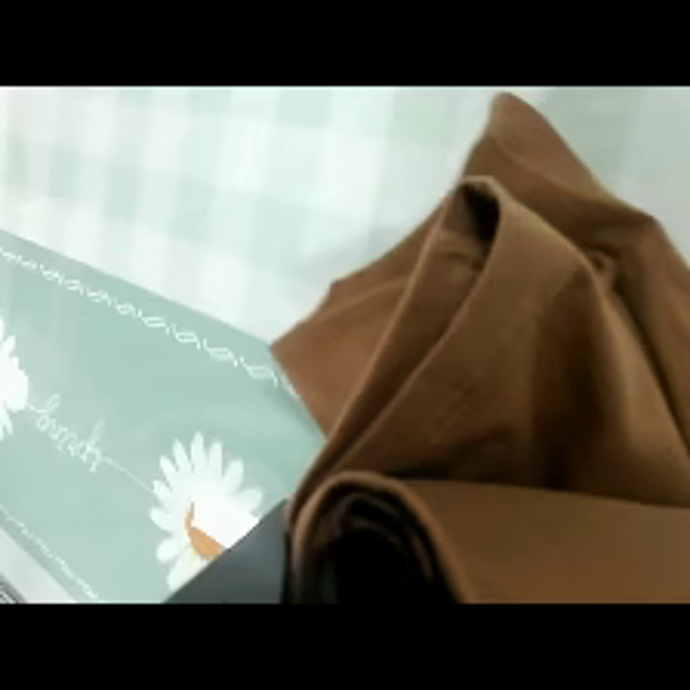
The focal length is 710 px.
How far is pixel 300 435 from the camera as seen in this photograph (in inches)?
15.77

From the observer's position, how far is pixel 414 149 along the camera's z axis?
0.34 meters

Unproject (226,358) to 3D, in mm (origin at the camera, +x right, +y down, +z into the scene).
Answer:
(-45, -15, 439)

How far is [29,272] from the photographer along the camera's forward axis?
2.006ft

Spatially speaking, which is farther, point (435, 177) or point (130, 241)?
point (130, 241)

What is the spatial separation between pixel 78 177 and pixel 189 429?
0.23m

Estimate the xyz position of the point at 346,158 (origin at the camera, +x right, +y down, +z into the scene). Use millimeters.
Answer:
(24, -116, 365)

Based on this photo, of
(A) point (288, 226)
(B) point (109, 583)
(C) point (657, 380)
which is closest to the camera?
(C) point (657, 380)

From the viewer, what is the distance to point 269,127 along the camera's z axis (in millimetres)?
402

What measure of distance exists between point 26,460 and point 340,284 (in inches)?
16.01

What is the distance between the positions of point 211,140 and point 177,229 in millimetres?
61

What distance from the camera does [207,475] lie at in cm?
46.4

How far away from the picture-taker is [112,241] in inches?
20.37

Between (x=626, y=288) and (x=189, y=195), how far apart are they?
280mm

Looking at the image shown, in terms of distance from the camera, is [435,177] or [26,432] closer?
[435,177]

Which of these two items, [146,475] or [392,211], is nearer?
[392,211]

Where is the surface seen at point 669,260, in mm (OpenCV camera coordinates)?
(137, -46, 263)

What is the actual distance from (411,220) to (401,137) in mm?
41

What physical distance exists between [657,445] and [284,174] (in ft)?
0.79

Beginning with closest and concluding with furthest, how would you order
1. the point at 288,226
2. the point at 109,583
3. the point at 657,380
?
the point at 657,380 → the point at 288,226 → the point at 109,583

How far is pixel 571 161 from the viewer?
0.28 m

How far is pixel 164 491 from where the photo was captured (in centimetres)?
49.9

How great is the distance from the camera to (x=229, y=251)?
42.8 cm
